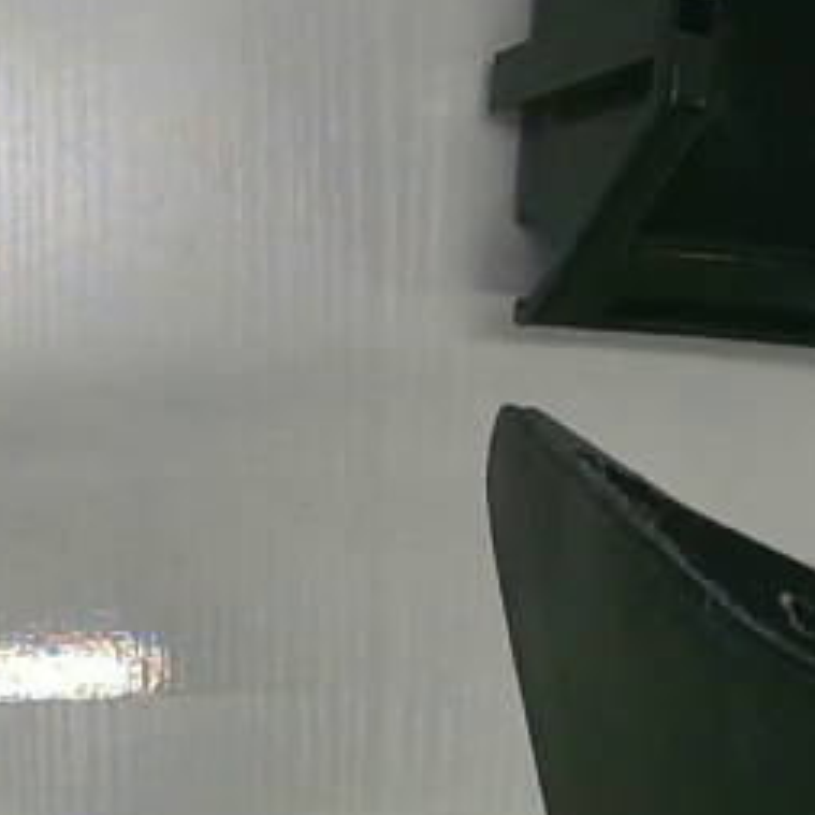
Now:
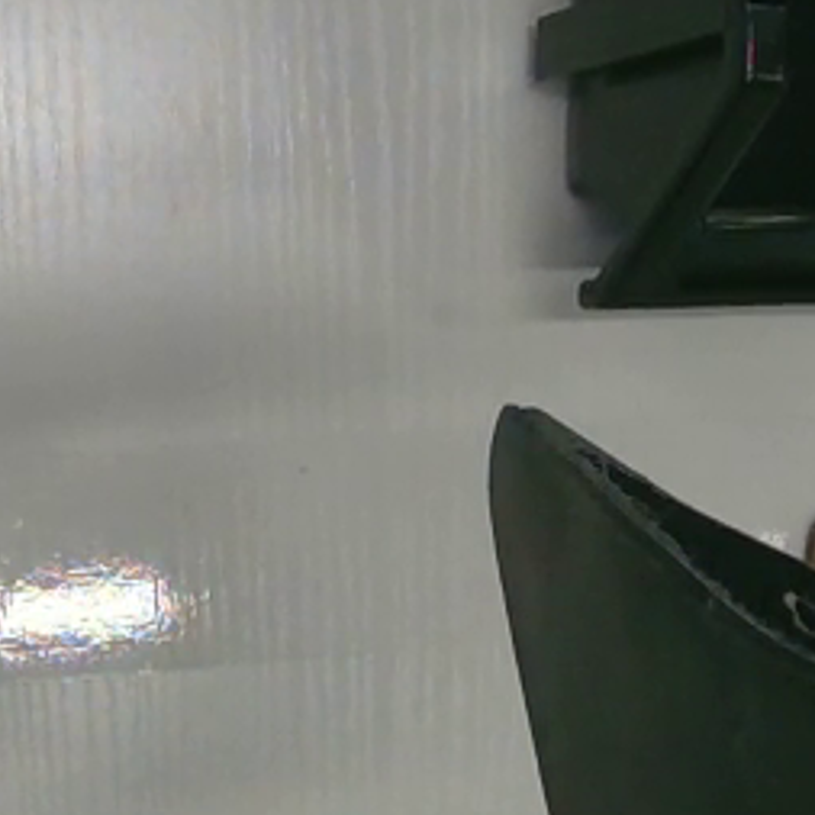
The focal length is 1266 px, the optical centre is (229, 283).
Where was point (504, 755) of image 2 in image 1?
[490, 789]
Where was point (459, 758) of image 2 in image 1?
[447, 790]
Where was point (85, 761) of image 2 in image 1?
[87, 780]
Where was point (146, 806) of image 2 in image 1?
out of view
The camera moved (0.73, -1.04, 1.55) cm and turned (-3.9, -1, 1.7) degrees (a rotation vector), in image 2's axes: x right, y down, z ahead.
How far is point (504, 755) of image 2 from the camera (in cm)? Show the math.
Match in image 1: (490, 789)
Lens distortion: small
Without the rotation = (490, 789) rotated by (3.9, 1, -1.7) degrees = (520, 685)
Shift in y = 685 - 755 = -70 px
Pixels from centre = 685 - 283 = 402 px
Depth = (focal length · move down - pixels from centre · move ahead) / shift = (1266 · (-1.04) - 402 · 1.55) / (-70) = (-1316.64 - 623.1) / (-70) = -1939.74 / (-70) = 27.7 cm
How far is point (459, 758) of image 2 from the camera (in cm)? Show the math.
Match in image 1: (447, 790)
Lens distortion: small
Without the rotation = (447, 790) rotated by (3.9, 1, -1.7) degrees = (478, 687)
Shift in y = 687 - 758 = -71 px
Pixels from centre = 687 - 283 = 404 px
Depth = (focal length · move down - pixels from centre · move ahead) / shift = (1266 · (-1.04) - 404 · 1.55) / (-71) = (-1316.64 - 626.2) / (-71) = -1942.84 / (-71) = 27.4 cm
